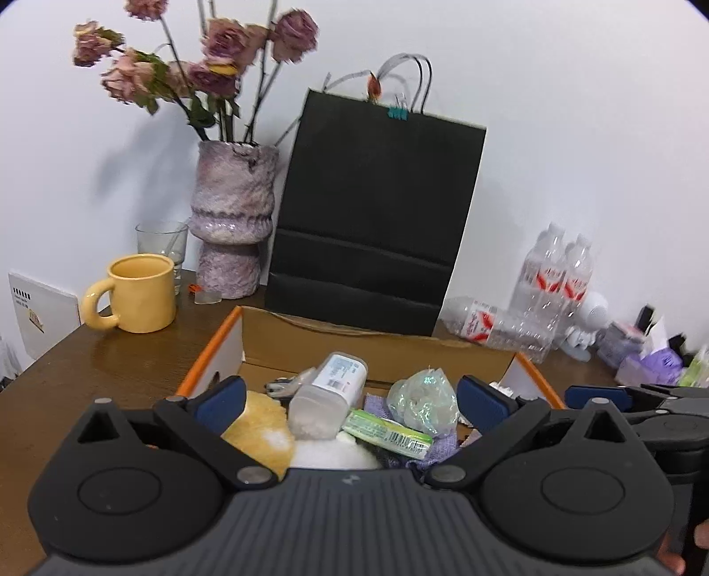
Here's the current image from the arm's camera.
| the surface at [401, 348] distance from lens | 0.353 m |
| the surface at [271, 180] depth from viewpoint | 0.457 m |
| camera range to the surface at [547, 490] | 0.047 m |
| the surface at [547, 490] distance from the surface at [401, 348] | 0.307 m |
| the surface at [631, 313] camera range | 0.580 m |
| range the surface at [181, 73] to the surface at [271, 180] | 0.219 m |
